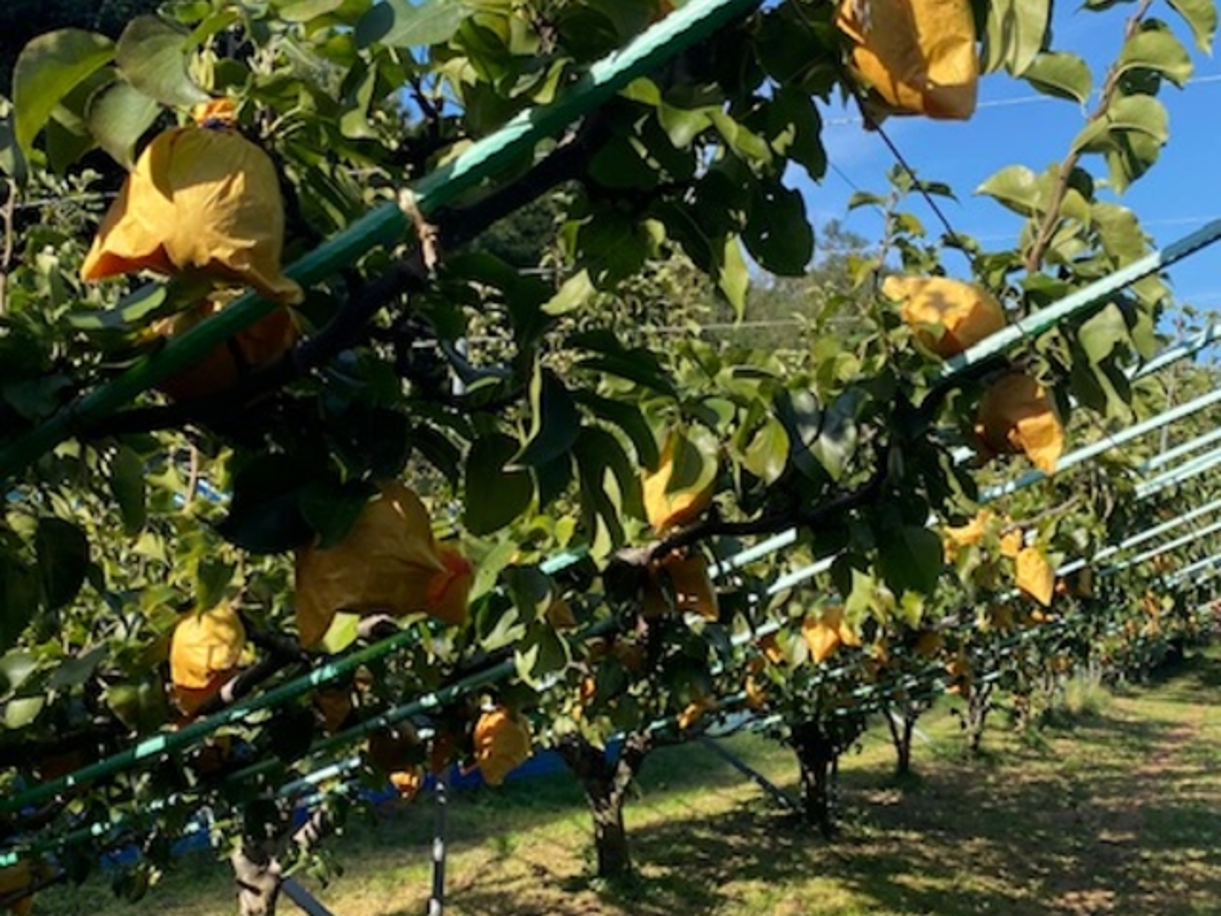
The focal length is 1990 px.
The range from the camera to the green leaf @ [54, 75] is 1.47 meters.
